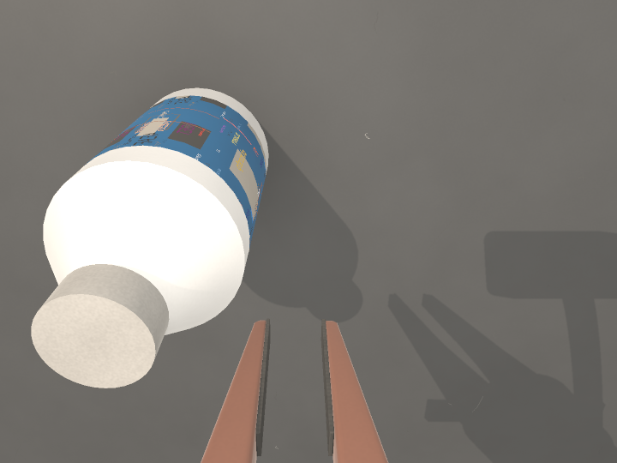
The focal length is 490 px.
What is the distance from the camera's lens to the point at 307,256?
269mm

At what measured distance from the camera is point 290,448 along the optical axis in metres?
0.34

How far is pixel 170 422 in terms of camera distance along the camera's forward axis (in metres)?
0.33

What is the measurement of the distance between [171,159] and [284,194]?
0.11m

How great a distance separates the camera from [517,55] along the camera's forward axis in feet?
0.71

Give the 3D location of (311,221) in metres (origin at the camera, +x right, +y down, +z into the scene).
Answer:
(0.002, -0.005, 0.258)

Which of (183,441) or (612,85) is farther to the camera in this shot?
(183,441)

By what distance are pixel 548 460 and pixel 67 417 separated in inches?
13.23

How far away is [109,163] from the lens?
0.465 ft

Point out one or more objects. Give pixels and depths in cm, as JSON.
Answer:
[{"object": "bottle", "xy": [150, 237], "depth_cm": 13.3}]

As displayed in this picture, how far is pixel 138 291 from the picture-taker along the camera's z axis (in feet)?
0.40

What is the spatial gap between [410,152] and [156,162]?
0.14 meters

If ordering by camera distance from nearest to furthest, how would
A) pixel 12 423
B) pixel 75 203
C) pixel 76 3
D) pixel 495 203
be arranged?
pixel 75 203, pixel 76 3, pixel 495 203, pixel 12 423

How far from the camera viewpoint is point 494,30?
213mm

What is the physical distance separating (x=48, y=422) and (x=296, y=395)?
17.1cm

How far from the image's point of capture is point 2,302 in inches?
11.23

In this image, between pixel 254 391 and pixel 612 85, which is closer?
pixel 254 391

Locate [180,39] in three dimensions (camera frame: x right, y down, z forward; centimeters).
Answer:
(-5.6, -8.4, 21.6)
